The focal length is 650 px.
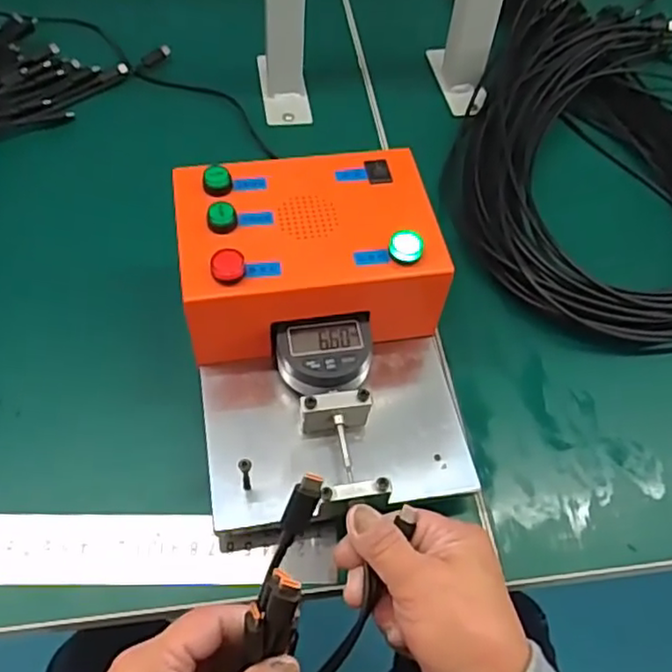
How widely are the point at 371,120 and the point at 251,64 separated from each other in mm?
133

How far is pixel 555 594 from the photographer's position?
146.8 centimetres

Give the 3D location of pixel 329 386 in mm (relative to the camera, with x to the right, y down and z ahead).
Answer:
(-4, 30, 377)

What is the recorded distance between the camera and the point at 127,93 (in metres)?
0.574

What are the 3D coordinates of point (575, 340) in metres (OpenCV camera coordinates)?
(0.167, 0.003, 0.453)

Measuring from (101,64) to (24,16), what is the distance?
98 mm

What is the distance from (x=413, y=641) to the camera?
0.284 metres

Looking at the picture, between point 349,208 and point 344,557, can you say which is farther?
point 349,208

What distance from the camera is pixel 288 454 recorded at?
0.366m

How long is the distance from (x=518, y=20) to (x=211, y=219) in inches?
16.56

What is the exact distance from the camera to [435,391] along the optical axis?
393 millimetres

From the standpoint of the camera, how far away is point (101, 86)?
57.4cm

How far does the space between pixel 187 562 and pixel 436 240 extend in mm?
228

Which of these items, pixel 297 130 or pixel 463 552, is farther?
pixel 297 130

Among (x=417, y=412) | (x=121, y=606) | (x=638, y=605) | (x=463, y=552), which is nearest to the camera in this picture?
(x=463, y=552)

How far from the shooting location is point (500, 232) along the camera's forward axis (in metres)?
0.473

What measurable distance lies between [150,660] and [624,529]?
272 millimetres

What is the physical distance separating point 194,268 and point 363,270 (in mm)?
94

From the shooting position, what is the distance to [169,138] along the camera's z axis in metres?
0.547

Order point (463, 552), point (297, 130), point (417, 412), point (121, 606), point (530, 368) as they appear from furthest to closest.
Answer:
point (297, 130), point (530, 368), point (417, 412), point (121, 606), point (463, 552)

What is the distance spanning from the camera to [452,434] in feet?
1.242

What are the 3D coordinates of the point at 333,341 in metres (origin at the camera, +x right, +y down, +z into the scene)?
(-0.001, 0.003, 0.378)
